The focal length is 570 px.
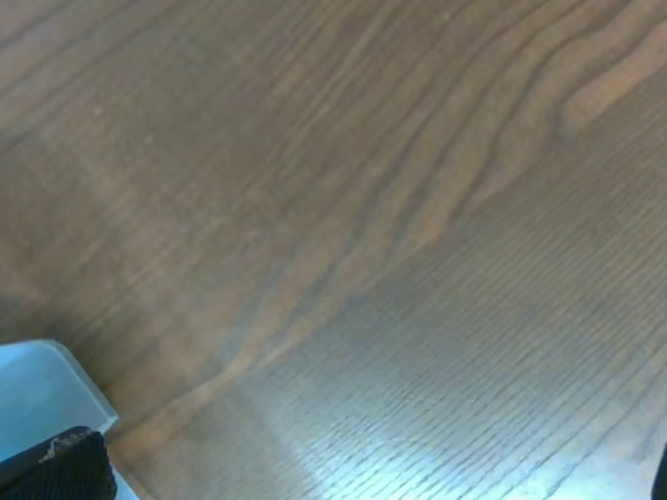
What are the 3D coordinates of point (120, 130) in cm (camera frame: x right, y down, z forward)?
(-12.2, -6.8, 33.9)

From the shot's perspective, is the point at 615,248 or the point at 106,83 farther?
the point at 106,83

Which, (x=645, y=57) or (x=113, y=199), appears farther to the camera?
(x=113, y=199)

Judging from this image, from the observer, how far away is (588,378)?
316mm

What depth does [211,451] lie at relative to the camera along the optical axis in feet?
1.126

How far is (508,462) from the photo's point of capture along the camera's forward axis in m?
0.323

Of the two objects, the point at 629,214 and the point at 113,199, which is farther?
the point at 113,199

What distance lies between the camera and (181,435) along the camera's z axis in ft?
1.132

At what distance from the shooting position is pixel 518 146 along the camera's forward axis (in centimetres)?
31.4

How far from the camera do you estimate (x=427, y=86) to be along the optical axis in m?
0.318

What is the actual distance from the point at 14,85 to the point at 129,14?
79mm

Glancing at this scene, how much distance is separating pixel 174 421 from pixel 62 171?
0.162 meters

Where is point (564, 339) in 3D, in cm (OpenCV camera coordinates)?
(13.3, 5.1, 31.6)

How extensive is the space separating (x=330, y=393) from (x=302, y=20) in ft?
0.701

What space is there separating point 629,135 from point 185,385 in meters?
0.293

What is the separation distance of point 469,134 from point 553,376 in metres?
0.147

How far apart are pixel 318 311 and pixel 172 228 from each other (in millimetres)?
97

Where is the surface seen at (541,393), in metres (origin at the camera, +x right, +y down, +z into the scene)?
(0.121, 0.083, 0.319)

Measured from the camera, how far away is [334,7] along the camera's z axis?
1.057 feet

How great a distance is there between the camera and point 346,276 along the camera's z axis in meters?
0.328

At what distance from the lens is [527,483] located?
1.058 feet
